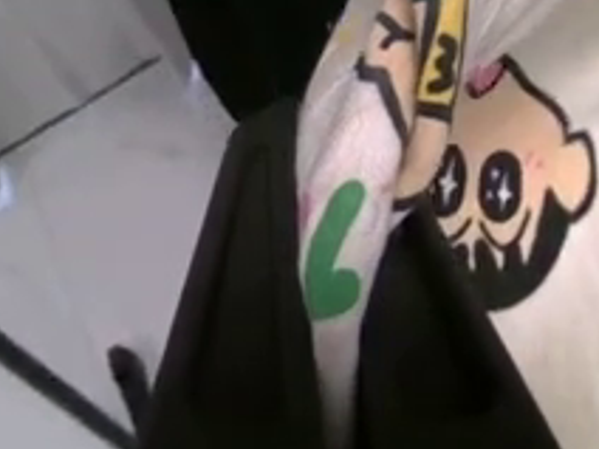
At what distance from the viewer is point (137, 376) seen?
1240mm

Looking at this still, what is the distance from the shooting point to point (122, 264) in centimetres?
137.6

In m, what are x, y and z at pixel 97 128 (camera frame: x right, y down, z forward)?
(-0.344, -0.163, 1.535)

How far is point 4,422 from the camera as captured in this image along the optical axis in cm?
128.5

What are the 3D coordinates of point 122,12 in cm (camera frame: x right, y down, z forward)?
(-28.6, -34.3, 145.1)

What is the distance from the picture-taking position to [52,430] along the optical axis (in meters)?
1.26

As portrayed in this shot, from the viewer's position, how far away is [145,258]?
4.505 feet

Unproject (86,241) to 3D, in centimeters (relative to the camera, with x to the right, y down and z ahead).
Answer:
(-33.3, 2.6, 141.9)

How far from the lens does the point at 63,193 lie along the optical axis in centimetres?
148.4

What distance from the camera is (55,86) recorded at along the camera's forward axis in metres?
1.52

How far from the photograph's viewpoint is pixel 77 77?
60.32 inches

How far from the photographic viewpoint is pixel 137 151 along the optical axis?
1486 mm
